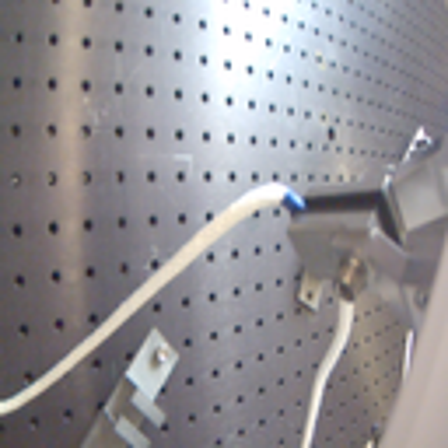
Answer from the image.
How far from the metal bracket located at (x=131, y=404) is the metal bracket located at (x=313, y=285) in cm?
21 cm
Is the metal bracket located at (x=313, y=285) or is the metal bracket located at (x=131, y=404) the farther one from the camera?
the metal bracket located at (x=313, y=285)
